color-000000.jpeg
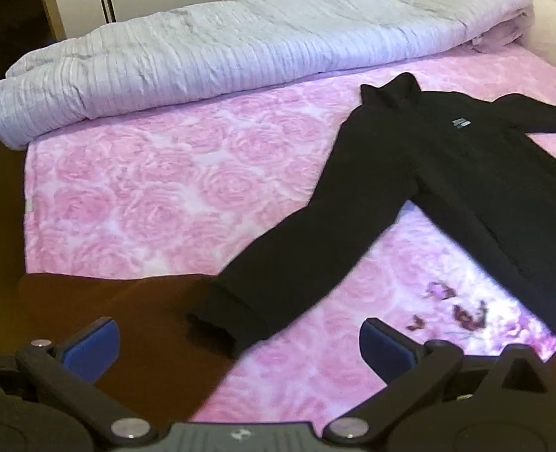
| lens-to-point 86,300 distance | 470 mm |
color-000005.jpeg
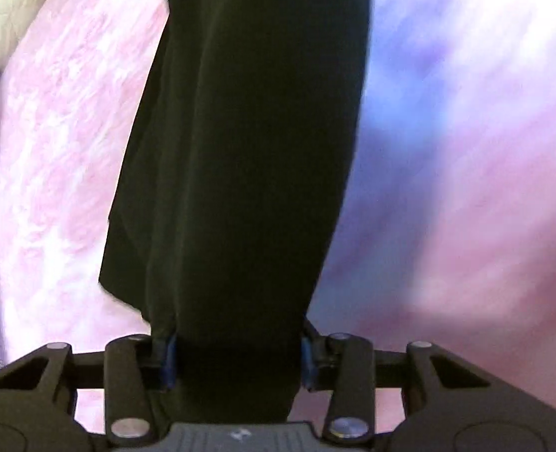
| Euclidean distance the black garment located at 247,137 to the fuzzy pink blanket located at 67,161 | 463 mm |
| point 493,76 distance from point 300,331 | 194 mm |
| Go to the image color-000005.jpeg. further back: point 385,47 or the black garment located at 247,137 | point 385,47 |
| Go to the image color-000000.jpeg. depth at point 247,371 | 425 mm |
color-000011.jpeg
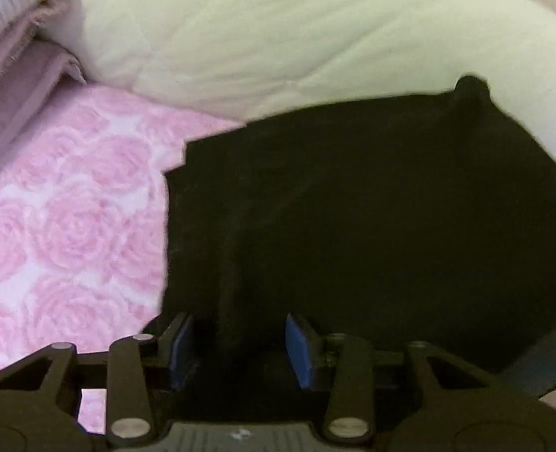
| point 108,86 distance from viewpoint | 550 mm |
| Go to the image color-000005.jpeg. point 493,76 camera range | 190 mm |
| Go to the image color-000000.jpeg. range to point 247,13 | 1045 mm |
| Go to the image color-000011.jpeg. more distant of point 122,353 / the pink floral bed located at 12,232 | the pink floral bed located at 12,232 |
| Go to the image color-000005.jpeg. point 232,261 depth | 106 mm |
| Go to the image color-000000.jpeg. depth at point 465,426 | 59 mm |
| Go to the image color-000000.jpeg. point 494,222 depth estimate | 595 mm |
